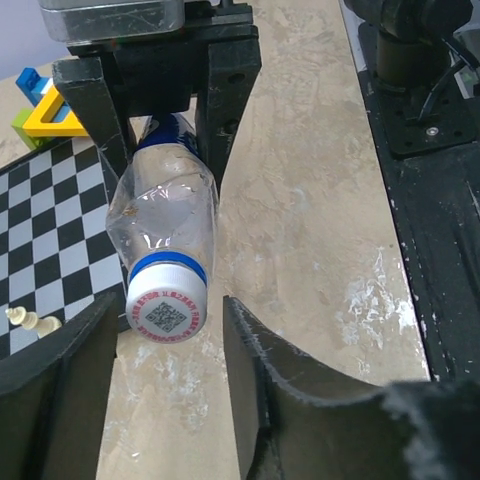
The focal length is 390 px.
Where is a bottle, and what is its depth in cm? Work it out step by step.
Position in the image: (162, 210)
Edges: (106, 224), (214, 231)
Apparent size = √((214 − 106)² + (231 − 224)²) = 108 px
Real size ≈ 4.9 cm
Distance = focal length × real size ÷ apparent size = 390 × 4.9 ÷ 108 = 17.7 cm
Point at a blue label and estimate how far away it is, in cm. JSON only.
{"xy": [165, 129], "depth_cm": 22.1}
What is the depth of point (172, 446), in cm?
32.6
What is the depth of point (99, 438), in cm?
12.0
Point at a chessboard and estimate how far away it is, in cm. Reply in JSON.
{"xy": [45, 259], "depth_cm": 45.0}
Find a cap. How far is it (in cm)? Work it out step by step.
Position in the image: (167, 292)
Edges: (127, 303), (206, 303)
Apparent size = 206 − 127 = 79 px
Real size ≈ 2.8 cm
Distance = focal length × real size ÷ apparent size = 390 × 2.8 ÷ 79 = 13.8 cm
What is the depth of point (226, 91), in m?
0.17
